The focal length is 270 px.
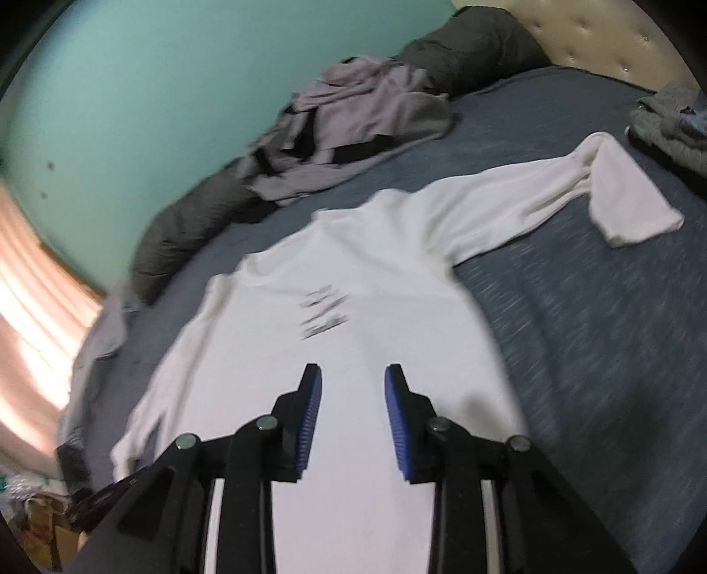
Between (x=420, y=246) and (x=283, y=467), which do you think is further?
(x=420, y=246)

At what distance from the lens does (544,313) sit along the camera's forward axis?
16.8 cm

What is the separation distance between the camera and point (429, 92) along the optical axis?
502 millimetres

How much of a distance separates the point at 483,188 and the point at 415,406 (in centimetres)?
28.4

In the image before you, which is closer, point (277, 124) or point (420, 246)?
point (420, 246)

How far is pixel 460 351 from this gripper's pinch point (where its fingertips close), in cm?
9.4

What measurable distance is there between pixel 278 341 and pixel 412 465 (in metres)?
0.266

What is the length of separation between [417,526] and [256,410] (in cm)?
19.9

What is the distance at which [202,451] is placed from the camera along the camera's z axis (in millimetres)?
66

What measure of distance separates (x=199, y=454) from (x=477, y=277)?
0.234m

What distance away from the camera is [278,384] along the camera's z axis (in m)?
0.267

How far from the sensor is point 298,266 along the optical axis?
393 millimetres

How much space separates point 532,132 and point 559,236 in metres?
0.259

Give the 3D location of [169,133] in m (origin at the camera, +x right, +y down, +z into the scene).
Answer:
(-0.823, -0.758, 0.822)

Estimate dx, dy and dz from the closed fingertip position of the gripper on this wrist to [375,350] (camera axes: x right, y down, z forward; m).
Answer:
(0.017, 0.004, 0.098)

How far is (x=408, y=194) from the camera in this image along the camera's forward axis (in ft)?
1.182

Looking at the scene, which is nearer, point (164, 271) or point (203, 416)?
point (203, 416)

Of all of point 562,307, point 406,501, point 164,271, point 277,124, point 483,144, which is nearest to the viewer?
point 406,501

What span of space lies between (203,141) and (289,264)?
96.5cm

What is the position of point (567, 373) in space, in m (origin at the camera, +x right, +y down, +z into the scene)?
(0.142, 0.047, 0.134)

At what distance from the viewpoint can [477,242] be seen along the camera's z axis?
233mm

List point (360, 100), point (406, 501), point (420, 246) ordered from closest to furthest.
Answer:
point (406, 501)
point (420, 246)
point (360, 100)

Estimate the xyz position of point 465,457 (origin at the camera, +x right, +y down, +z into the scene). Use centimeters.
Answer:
(3.1, 4.2, 6.1)

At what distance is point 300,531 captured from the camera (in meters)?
0.152

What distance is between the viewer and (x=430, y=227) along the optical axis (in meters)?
0.276

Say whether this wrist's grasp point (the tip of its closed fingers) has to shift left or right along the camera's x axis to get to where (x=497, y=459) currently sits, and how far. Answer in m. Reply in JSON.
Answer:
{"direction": "right", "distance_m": 0.042}

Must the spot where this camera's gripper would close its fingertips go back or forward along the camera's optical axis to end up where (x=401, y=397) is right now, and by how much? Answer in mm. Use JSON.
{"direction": "back", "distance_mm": 35}
